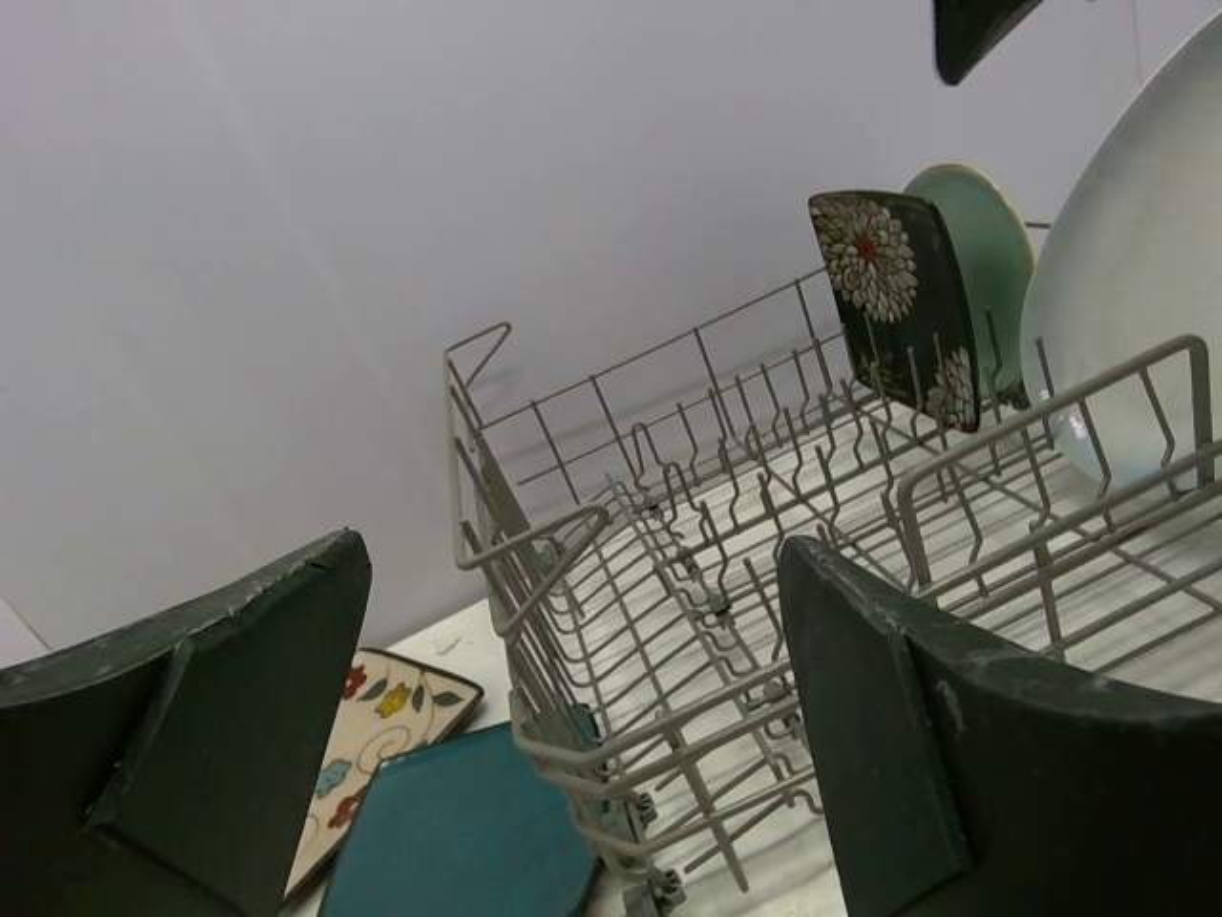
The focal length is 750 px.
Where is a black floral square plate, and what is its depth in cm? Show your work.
Position in the image: (884, 243)
Edge pixels: (871, 192), (932, 415)
Apparent size = √((932 - 871)² + (415 - 192)²) = 231 px
Physical size ≈ 18.9 cm
Depth = focal length · physical size / apparent size = 750 · 18.9 / 231 = 61.4 cm
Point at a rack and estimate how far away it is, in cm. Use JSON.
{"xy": [634, 602], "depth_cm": 60.8}
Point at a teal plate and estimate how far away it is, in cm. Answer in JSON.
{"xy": [461, 831], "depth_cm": 46.9}
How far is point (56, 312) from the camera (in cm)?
60.5
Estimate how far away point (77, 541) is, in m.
0.661
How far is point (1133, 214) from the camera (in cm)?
44.1
